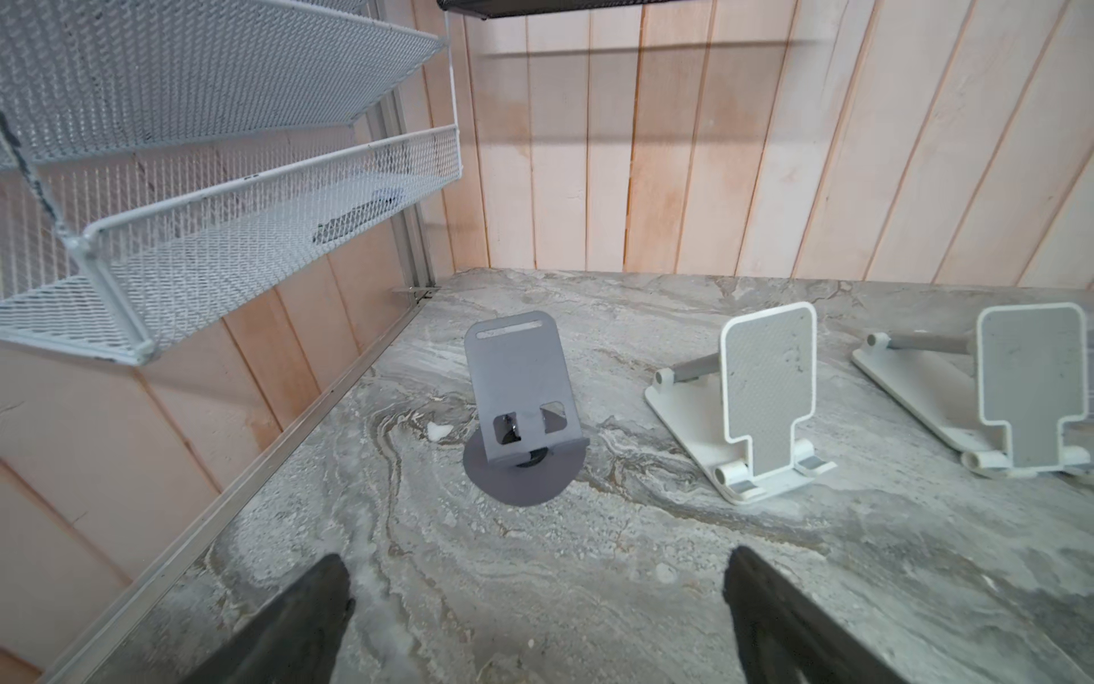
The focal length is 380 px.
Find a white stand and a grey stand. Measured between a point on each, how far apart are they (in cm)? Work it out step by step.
White stand: at (731, 402), depth ≈ 21.7 cm
Grey stand: at (526, 445), depth ≈ 22.4 cm
Offset in the image plane ≈ 11.9 cm
Depth offset = 22.4 − 21.7 = 0.7 cm
Total distance = √(offset in the image plane² + depth offset²) = √(11.9² + 0.7²) = 11.9 cm
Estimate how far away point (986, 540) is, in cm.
20.9
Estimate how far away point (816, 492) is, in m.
0.237
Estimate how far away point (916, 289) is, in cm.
43.7
